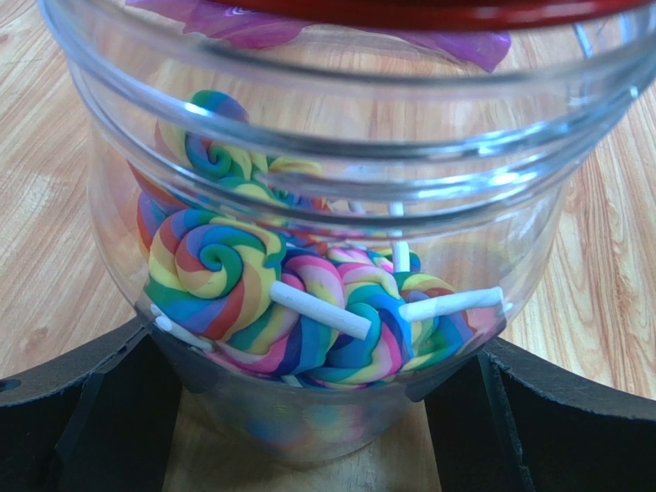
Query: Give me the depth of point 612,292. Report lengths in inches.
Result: About 7.0 inches from the camera.
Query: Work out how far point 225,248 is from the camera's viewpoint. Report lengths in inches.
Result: Point 225,248 sits about 3.0 inches away.
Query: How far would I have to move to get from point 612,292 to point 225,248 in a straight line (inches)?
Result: Best guess: 6.4 inches.
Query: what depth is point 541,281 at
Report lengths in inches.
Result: 6.9 inches.
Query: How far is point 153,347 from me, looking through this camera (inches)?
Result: I'd say 4.1 inches.
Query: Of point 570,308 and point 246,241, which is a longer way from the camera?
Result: Point 570,308 lies farther out.
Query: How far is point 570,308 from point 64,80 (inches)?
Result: Roughly 9.8 inches in a straight line.
